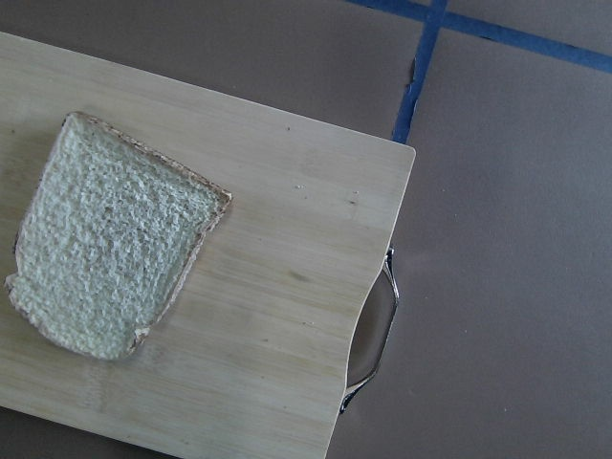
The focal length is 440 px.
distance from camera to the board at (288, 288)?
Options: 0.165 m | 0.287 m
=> 0.287 m
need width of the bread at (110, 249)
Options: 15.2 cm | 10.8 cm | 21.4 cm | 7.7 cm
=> 10.8 cm
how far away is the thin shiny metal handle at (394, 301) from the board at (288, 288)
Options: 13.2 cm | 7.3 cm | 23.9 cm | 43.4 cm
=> 7.3 cm
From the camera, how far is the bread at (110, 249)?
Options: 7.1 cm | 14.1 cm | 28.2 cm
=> 28.2 cm
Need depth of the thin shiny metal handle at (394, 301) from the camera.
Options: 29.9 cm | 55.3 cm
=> 29.9 cm
